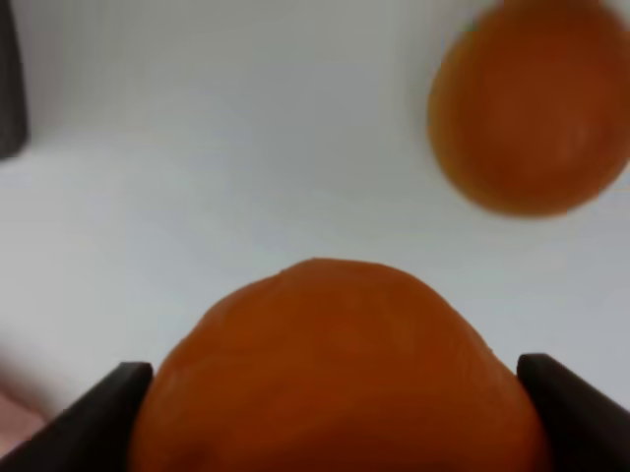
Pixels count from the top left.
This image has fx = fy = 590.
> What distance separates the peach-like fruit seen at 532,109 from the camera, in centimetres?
18.0 cm
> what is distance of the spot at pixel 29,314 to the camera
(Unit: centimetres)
24.4 cm
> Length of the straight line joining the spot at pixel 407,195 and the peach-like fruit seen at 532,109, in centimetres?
6.3 cm
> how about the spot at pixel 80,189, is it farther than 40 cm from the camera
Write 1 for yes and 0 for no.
0
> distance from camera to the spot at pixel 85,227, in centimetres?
23.4 cm
